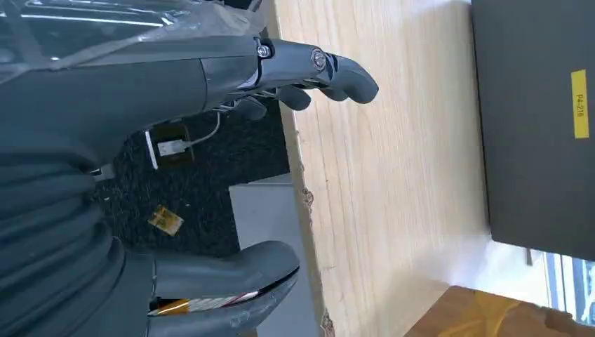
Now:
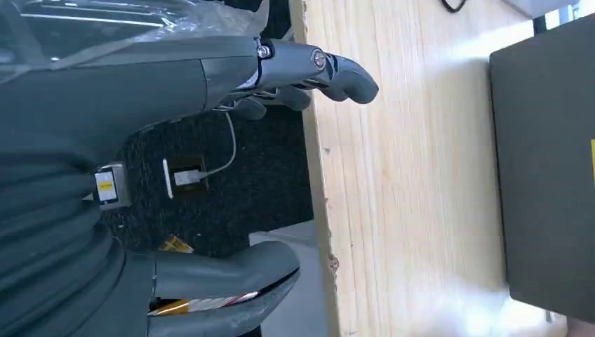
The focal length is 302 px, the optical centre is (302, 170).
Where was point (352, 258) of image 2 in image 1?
[328, 195]
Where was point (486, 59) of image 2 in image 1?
[467, 1]
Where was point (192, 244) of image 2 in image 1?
[181, 214]
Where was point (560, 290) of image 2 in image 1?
[539, 227]
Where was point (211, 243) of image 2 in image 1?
[201, 213]
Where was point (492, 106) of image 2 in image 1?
[475, 49]
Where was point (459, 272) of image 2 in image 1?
[440, 214]
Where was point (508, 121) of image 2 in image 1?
[490, 63]
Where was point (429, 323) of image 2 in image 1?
[411, 262]
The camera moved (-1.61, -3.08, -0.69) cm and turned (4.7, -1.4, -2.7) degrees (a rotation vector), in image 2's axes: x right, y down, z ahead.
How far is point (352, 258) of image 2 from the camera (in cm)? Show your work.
Match in image 1: (328, 195)
Lens distortion: small
Corrected for the turn = (328, 195) rotated by (-4.7, 1.4, 2.7) degrees = (334, 222)
Shift in y = 222 - 258 = -36 px
Pixels from centre = 222 - 170 = 52 px
Depth = (focal length * move down - pixels from centre * move ahead) / shift = (302 * (-3.08) - 52 * (-0.69)) / (-36) = (-930.16 - (-35.88)) / (-36) = -894.28 / (-36) = 24.8 cm
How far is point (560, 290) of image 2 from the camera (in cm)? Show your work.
Match in image 1: (539, 227)
Lens distortion: small
Corrected for the turn = (539, 227) rotated by (-4.7, 1.4, 2.7) degrees = (553, 266)
Shift in y = 266 - 290 = -24 px
Pixels from centre = 266 - 170 = 96 px
Depth = (focal length * move down - pixels from centre * move ahead) / shift = (302 * (-3.08) - 96 * (-0.69)) / (-24) = (-930.16 - (-66.24)) / (-24) = -863.92 / (-24) = 36.0 cm
